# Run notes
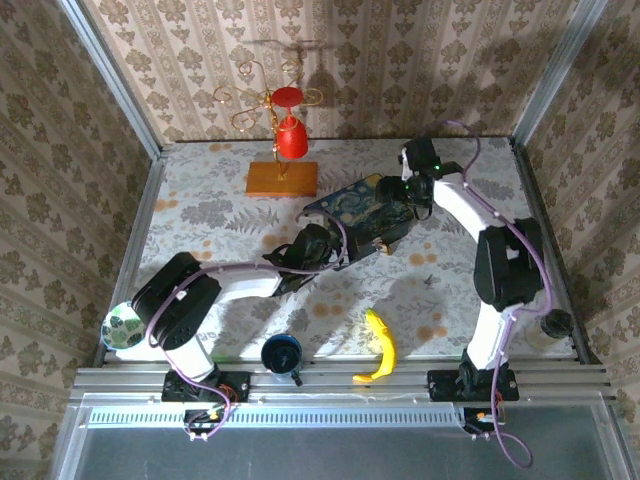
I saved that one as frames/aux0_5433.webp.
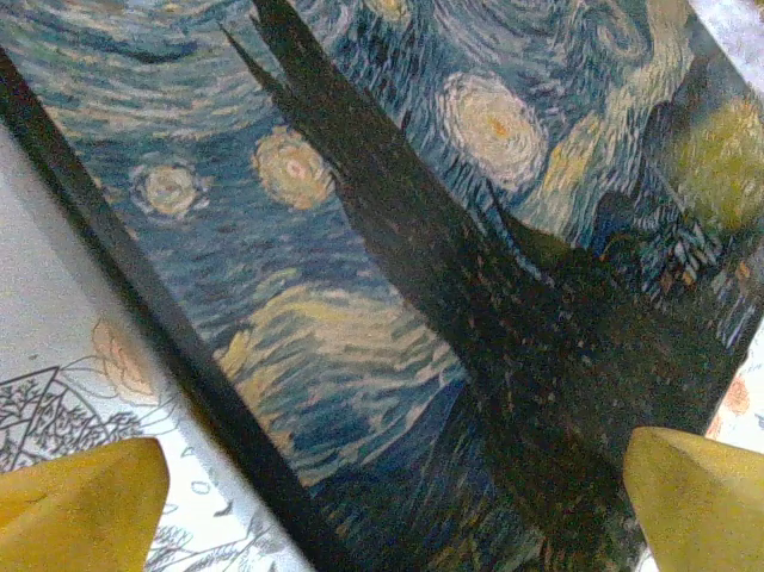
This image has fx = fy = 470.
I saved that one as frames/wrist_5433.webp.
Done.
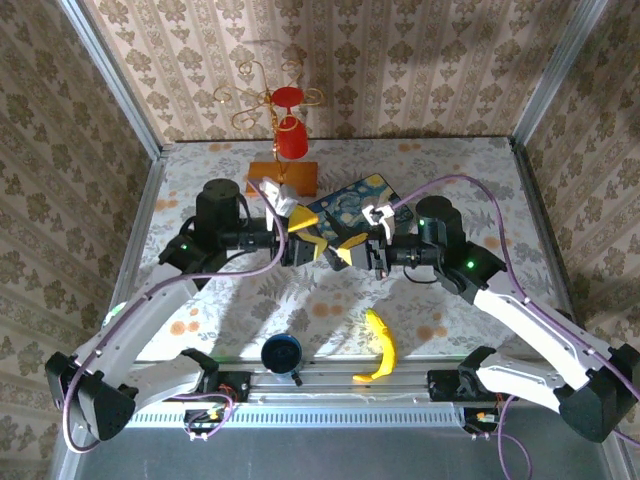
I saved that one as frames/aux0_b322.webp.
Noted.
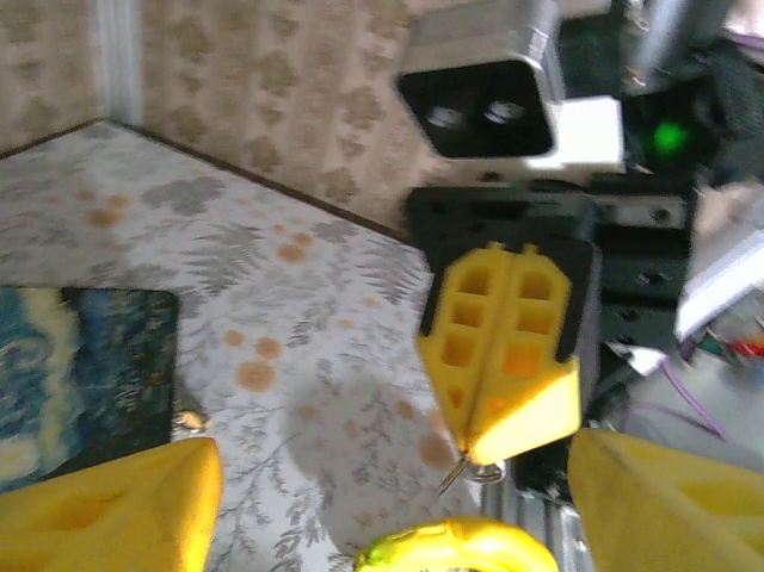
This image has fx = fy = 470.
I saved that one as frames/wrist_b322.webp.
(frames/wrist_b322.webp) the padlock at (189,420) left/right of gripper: left
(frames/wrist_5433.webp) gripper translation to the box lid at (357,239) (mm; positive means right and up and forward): -7, +43, +10
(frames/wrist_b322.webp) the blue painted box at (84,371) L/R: left
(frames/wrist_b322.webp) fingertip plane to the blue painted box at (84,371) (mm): 206
